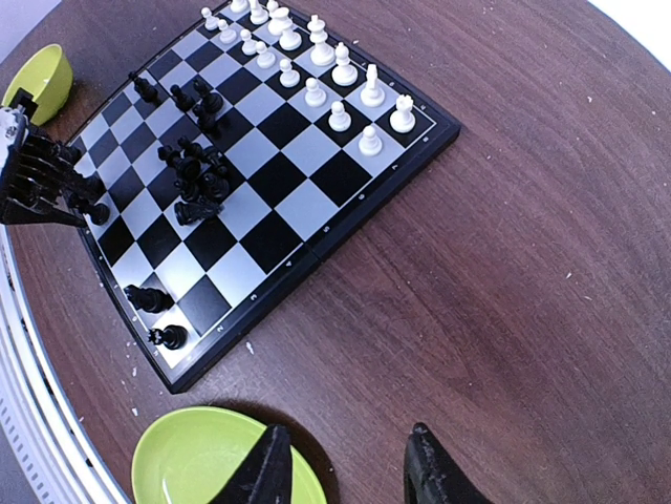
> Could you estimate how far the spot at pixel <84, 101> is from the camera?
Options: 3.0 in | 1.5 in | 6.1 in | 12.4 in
12.4 in
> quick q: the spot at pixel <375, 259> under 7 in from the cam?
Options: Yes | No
No
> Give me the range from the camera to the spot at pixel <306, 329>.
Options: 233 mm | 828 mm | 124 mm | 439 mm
233 mm
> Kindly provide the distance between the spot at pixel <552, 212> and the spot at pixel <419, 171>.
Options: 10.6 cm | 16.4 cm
10.6 cm
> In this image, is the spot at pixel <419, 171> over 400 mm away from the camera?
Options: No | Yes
No
